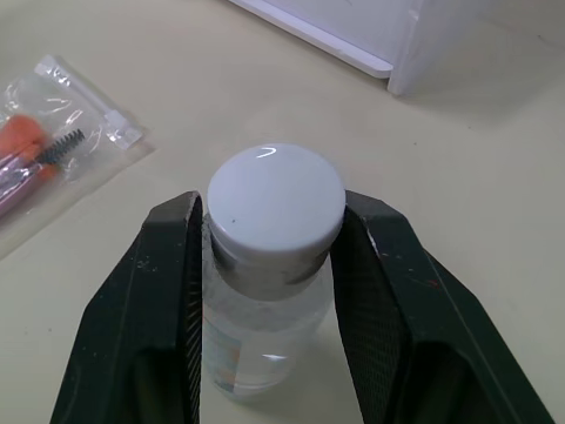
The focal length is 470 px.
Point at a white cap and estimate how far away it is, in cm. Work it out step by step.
Position in the image: (276, 196)
Edge pixels: (276, 145), (276, 297)
Span in the image = 297 - 145 = 152 px
Real span ≈ 2.9 cm
Distance from the camera = focal length · real span / span in the image = 470 · 2.9 / 152 = 9.0 cm
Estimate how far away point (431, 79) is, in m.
0.234
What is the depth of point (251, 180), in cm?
8.6
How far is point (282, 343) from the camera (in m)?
0.105
